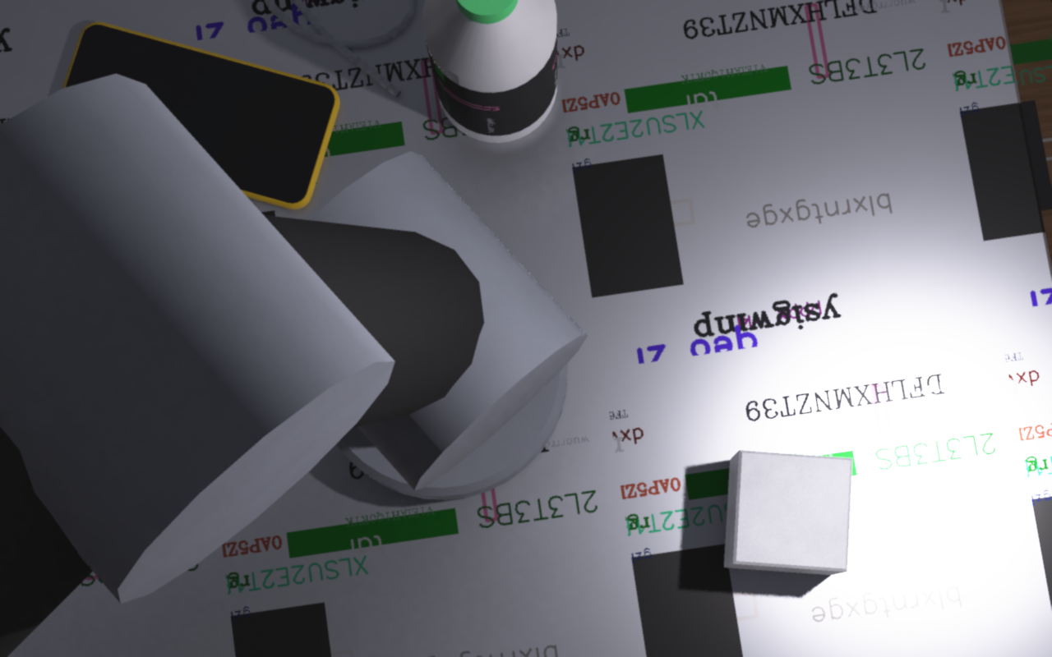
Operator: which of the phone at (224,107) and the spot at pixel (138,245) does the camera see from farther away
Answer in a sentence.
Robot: I'd go with the phone at (224,107).
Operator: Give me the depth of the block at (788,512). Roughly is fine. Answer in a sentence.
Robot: It's about 97 centimeters away.
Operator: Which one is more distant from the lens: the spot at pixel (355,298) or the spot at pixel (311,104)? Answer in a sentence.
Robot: The spot at pixel (311,104) is further away.
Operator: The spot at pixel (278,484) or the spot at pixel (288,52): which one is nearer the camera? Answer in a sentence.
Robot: It looks like the spot at pixel (278,484) is nearer.
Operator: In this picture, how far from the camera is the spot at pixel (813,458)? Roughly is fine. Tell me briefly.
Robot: Roughly 98 centimeters.
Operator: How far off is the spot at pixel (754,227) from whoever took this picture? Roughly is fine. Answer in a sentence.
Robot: The spot at pixel (754,227) sits about 105 centimeters away.
